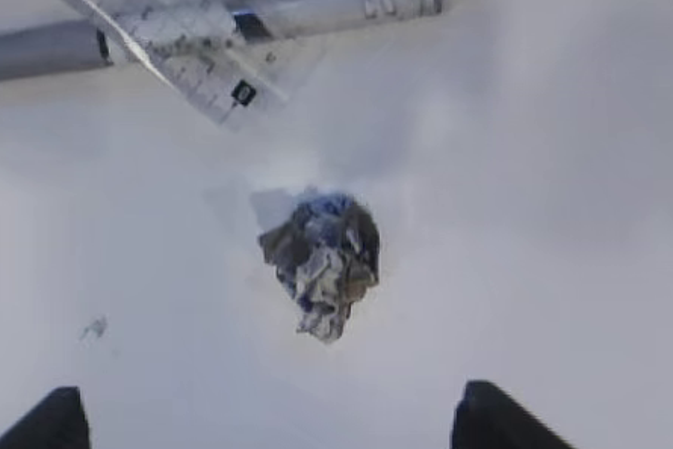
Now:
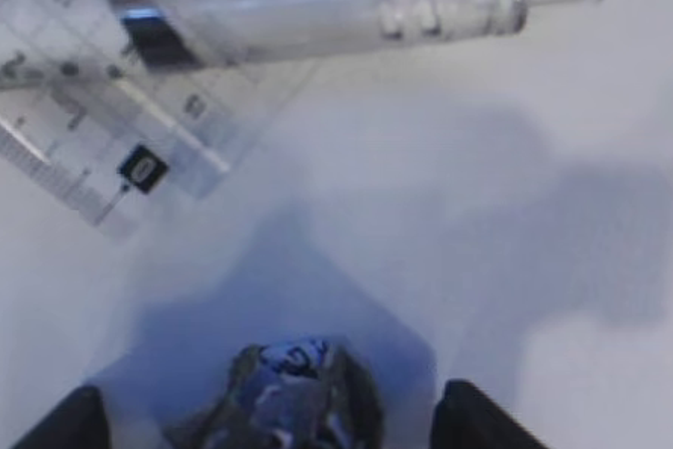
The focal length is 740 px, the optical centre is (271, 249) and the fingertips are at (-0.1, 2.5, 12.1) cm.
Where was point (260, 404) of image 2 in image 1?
[309, 226]
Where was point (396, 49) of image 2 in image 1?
[375, 25]
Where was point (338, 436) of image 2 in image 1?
[352, 242]
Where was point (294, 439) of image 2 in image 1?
[327, 243]
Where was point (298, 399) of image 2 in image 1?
[331, 227]
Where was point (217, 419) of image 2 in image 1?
[285, 232]
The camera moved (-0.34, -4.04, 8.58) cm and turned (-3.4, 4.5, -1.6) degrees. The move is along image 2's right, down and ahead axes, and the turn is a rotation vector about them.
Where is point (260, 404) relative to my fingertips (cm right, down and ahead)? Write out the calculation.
In image 1: (309, 226)
Lens distortion: small
Corrected for the turn = (309, 226) rotated by (3.4, -4.5, 1.6) degrees = (252, 182)
Disparity in y = 182 - 404 = -222 px
Pixels from centre = 182 - 249 = -67 px
Depth = (focal length * move down - pixels from centre * move ahead) / disparity = (740 * (-4.04) - (-67) * 8.58) / (-222) = (-2989.6 - (-574.86)) / (-222) = -2414.74 / (-222) = 10.9 cm
Right of the camera = (x - centre x) * depth / focal length = (260 - 271) * 10.9 / 740 = -0.2 cm
Down from the camera = (y - centre y) * depth / focal length = (404 - 249) * 10.9 / 740 = 2.3 cm
From the fingertips = (right, down, depth) - fingertips = (-0.2, 2.3, 10.9) - (-0.1, 2.5, 12.1) = (-0.1, -0.2, -1.2) cm
If I closed now, would that point be between the fingertips? yes
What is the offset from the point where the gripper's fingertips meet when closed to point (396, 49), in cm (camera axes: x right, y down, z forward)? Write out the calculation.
In image 1: (375, 25)
Lens distortion: small
Corrected for the turn = (375, 25) rotated by (3.4, -4.5, 1.6) degrees = (325, -20)
Disparity in x = 325 - 396 = -71 px
Pixels from centre = 325 - 271 = 54 px
Depth = (focal length * move right - pixels from centre * move ahead) / disparity = (740 * (-0.34) - 54 * 8.58) / (-71) = (-251.6 - 463.32) / (-71) = -714.92 / (-71) = 10.1 cm
Right of the camera = (x - centre x) * depth / focal length = (396 - 271) * 10.1 / 740 = 1.7 cm
Down from the camera = (y - centre y) * depth / focal length = (49 - 249) * 10.1 / 740 = -2.7 cm
From the fingertips = (right, down, depth) - fingertips = (1.7, -2.7, 10.1) - (-0.1, 2.5, 12.1) = (1.8, -5.2, -2.0) cm
If I closed now, would that point be between the fingertips? no
